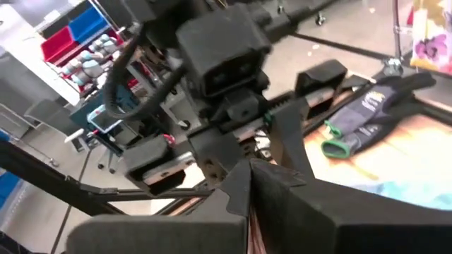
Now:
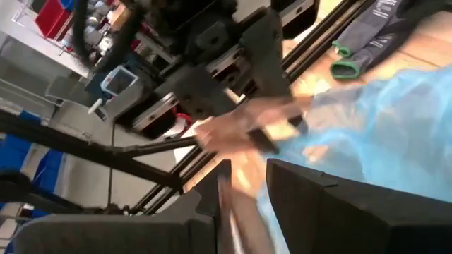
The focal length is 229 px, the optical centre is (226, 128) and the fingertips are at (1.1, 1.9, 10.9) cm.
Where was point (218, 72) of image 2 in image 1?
[240, 140]
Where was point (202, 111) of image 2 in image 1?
[216, 176]
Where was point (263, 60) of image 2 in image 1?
[288, 138]
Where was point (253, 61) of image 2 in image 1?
[272, 135]
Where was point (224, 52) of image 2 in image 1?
[247, 123]
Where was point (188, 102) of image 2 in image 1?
[208, 166]
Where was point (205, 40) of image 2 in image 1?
[237, 111]
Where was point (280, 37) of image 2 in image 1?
[304, 119]
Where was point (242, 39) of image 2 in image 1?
[268, 115]
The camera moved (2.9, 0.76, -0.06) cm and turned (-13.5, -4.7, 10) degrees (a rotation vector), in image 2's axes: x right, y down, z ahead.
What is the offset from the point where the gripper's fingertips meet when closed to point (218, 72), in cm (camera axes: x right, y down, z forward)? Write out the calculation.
Same point in image 1: (240, 140)
Lens distortion: small
Corrected for the turn = (240, 140) rotated by (13.5, 4.7, -10) degrees = (257, 81)
Parallax in x = 257 − 218 = 39 px
Pixels from centre = 257 − 226 = 31 px
Depth = (focal length × move right − pixels from centre × move ahead) / parallax = (229 × 2.9 − 31 × (-0.06)) / 39 = (664.1 − (-1.86)) / 39 = 665.96 / 39 = 17.1 cm
Right of the camera = (x − centre x) × depth / focal length = (218 − 226) × 17.1 / 229 = -0.6 cm
Down from the camera = (y − centre y) × depth / focal length = (72 − 128) × 17.1 / 229 = -4.2 cm
From the fingertips = (right, down, depth) − fingertips = (-0.6, -4.2, 17.1) − (1.1, 1.9, 10.9) = (-1.7, -6.1, 6.2) cm
Would closing now pinch that exact spot? no
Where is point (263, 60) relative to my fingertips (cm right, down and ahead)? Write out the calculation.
Same point in image 1: (288, 138)
Lens distortion: small
Corrected for the turn = (288, 138) rotated by (13.5, 4.7, -10) degrees = (306, 70)
Parallax in x = 306 − 263 = 43 px
Pixels from centre = 306 − 226 = 80 px
Depth = (focal length × move right − pixels from centre × move ahead) / parallax = (229 × 2.9 − 80 × (-0.06)) / 43 = (664.1 − (-4.8)) / 43 = 668.9 / 43 = 15.6 cm
Right of the camera = (x − centre x) × depth / focal length = (263 − 226) × 15.6 / 229 = 2.5 cm
Down from the camera = (y − centre y) × depth / focal length = (60 − 128) × 15.6 / 229 = -4.6 cm
From the fingertips = (right, down, depth) − fingertips = (2.5, -4.6, 15.6) − (1.1, 1.9, 10.9) = (1.4, -6.5, 4.7) cm
Would closing now pinch that exact spot? no
